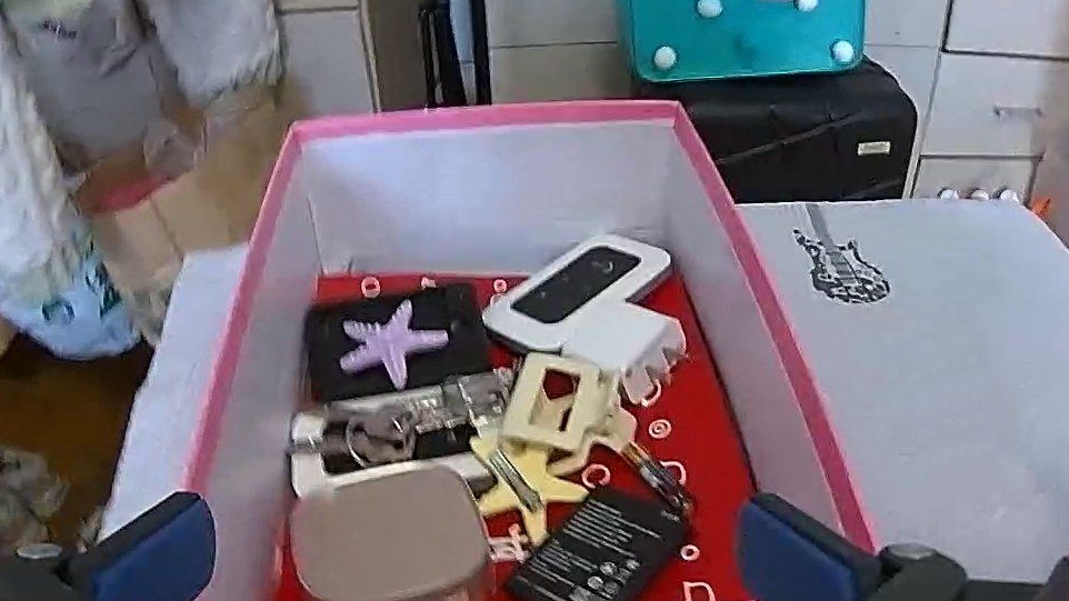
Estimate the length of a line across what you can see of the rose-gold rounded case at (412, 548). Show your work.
Real size: about 7.2 cm
Endpoints: (294, 565), (488, 538)
Apparent size = sqrt((488 - 294)^2 + (565 - 538)^2) = 196 px
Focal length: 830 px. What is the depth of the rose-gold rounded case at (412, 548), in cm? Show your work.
Distance from the camera = focal length * real size / apparent size = 830 * 7.2 / 196 = 30.5 cm
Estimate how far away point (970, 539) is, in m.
0.316
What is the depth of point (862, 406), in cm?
38.7
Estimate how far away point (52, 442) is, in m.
1.251
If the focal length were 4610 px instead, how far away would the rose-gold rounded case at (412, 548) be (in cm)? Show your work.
Distance from the camera = focal length * real size / apparent size = 4610 * 7.2 / 196 = 169.3 cm
